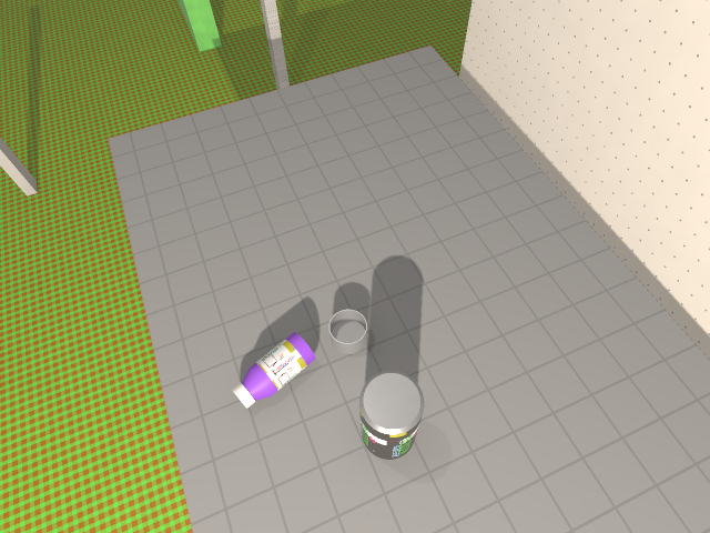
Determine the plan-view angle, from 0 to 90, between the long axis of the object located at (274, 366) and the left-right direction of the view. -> About 43°.
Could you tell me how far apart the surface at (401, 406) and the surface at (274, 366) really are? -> About 18 centimetres.
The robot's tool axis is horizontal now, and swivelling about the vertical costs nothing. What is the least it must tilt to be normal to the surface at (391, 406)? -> About 90°.
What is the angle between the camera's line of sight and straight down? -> About 33°.
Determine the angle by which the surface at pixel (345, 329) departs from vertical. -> About 90°.
